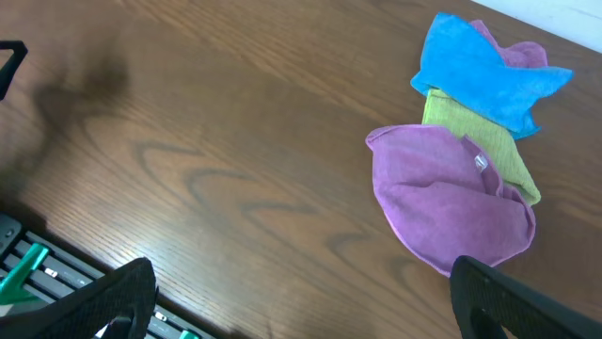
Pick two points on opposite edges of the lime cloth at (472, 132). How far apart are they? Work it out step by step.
Actual size ≈ 19.5 cm
Edges: (427, 98), (530, 176)
Apparent size = √((530 - 427)² + (176 - 98)²) = 129 px
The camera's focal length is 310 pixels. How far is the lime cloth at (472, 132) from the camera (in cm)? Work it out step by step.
Depth = focal length × actual size / apparent size = 310 × 19.5 / 129 = 46.9 cm
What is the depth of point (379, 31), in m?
0.568
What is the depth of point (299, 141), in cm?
49.2
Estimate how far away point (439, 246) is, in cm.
44.0
